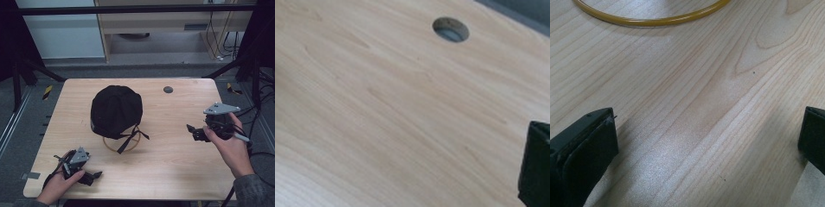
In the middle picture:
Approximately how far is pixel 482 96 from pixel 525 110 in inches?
1.99

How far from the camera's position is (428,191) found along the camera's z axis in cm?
28.8

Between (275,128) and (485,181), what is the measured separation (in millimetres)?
204

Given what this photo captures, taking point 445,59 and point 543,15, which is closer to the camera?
point 445,59

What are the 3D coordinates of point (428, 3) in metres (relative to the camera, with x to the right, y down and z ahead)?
(0.020, -0.140, 0.460)

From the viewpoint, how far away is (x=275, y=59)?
33.1 cm

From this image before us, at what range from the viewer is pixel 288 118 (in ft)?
0.96

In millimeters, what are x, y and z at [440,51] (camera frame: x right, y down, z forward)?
(32, -63, 404)

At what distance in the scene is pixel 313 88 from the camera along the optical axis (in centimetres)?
32.1

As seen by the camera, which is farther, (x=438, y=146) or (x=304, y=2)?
(x=304, y=2)

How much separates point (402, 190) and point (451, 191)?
1.82 inches

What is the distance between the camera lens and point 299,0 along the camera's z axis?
397 mm

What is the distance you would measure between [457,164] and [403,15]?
0.22 metres

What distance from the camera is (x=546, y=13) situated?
1.67m

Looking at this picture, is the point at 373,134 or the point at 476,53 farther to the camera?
the point at 476,53

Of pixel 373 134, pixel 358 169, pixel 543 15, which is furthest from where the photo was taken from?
pixel 543 15

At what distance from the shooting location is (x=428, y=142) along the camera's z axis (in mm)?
320

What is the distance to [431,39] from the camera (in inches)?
16.28

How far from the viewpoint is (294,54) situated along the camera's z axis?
0.34 metres

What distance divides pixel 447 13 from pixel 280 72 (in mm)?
247

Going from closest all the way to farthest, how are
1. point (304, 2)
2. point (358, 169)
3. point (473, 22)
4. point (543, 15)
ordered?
point (358, 169) < point (304, 2) < point (473, 22) < point (543, 15)

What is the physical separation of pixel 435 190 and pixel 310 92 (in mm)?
157

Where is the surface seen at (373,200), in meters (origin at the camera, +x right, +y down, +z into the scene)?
(-0.034, 0.084, 0.269)
